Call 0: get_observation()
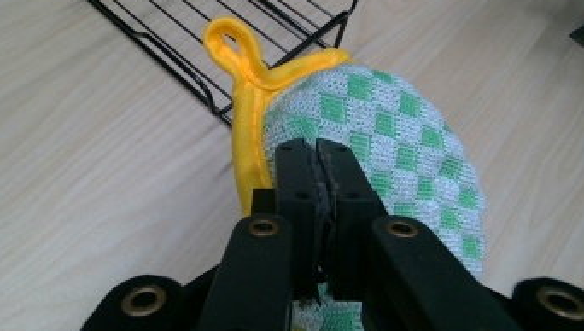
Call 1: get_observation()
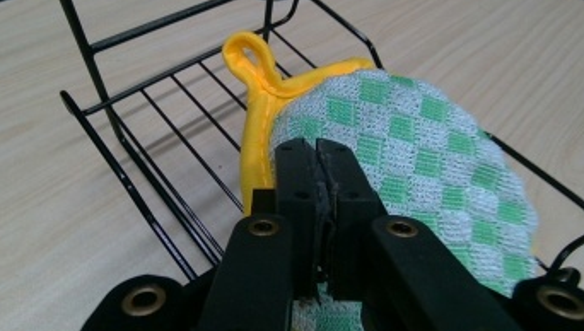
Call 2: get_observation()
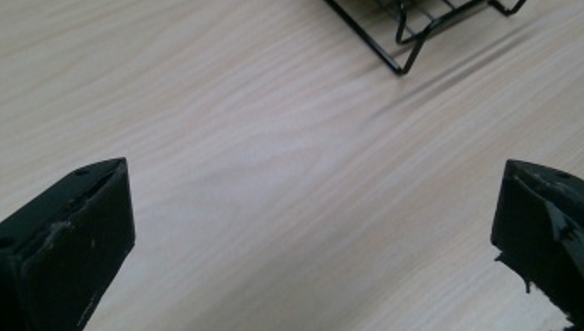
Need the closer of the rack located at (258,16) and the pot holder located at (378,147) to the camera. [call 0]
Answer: the pot holder
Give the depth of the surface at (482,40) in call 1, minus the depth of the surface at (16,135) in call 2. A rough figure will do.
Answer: 10 cm
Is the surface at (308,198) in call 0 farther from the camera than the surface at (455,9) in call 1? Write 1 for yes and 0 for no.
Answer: 0
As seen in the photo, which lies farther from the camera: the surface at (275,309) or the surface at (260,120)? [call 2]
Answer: the surface at (260,120)
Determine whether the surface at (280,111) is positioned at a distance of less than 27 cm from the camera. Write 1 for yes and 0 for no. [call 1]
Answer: 1
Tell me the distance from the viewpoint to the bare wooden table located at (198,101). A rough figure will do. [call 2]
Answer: about 22 cm
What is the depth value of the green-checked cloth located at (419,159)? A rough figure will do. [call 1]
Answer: about 13 cm
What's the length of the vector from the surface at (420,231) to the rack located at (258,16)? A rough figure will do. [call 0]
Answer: about 28 cm
